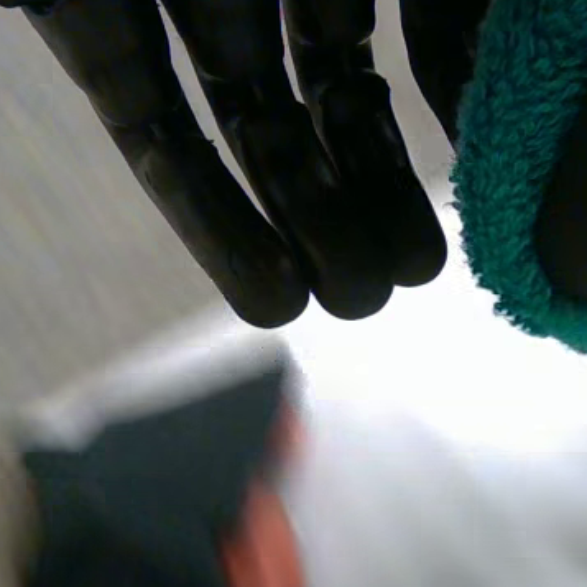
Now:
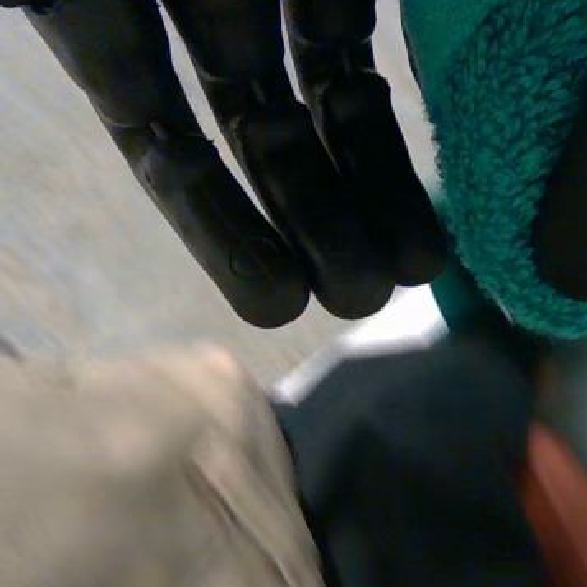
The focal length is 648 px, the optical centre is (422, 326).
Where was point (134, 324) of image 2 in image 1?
out of view
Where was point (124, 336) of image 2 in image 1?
out of view
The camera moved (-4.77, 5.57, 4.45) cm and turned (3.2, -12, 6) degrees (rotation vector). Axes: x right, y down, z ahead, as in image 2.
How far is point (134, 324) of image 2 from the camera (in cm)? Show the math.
Same point in image 1: out of view, so can't triangulate
Depth ≈ 54.2 cm
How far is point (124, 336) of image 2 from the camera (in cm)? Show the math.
Same point in image 1: out of view, so can't triangulate
Depth ≈ 54.2 cm
